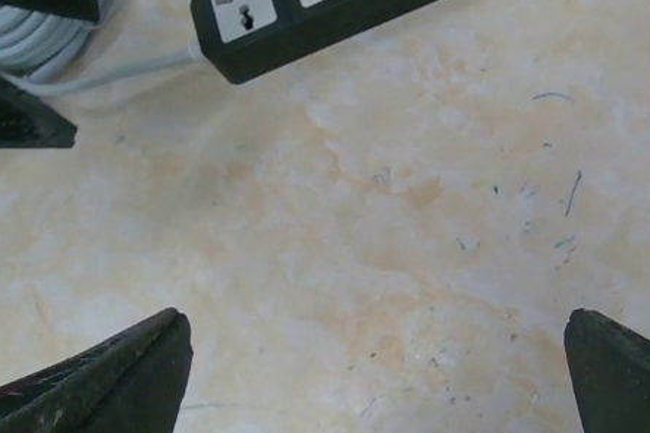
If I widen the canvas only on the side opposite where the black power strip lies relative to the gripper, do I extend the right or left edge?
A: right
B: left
A
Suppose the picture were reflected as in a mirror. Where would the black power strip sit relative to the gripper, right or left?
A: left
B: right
B
